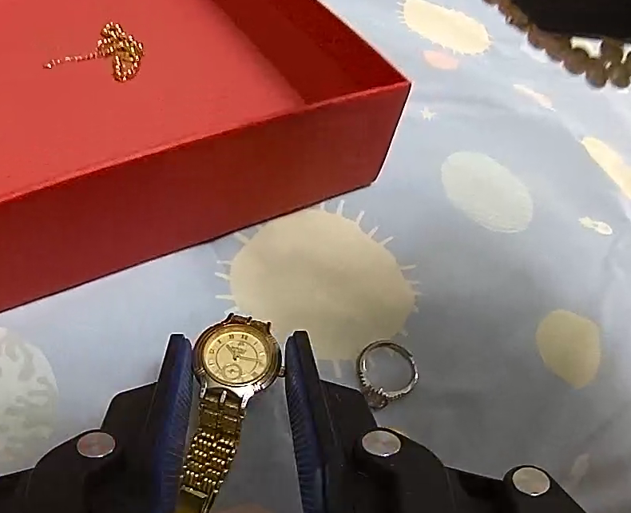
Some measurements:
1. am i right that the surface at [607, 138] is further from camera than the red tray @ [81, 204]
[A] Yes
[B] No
[A]
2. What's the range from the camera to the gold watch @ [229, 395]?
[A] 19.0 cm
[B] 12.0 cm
[B]
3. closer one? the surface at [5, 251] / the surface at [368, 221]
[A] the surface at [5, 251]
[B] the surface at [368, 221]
[A]
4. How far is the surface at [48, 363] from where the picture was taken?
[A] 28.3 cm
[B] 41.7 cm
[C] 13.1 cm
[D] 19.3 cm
[C]
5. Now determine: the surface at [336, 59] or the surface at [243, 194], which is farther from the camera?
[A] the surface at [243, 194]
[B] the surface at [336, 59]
[B]
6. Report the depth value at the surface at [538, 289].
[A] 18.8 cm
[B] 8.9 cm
[A]
